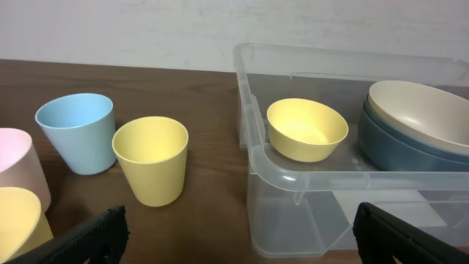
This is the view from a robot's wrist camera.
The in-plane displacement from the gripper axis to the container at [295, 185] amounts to 0.040 metres to the right and 0.028 metres down.
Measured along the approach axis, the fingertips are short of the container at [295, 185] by 0.054 metres.
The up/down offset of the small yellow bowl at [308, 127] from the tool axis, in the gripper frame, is 0.099 metres down.
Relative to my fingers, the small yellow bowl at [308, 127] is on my right.
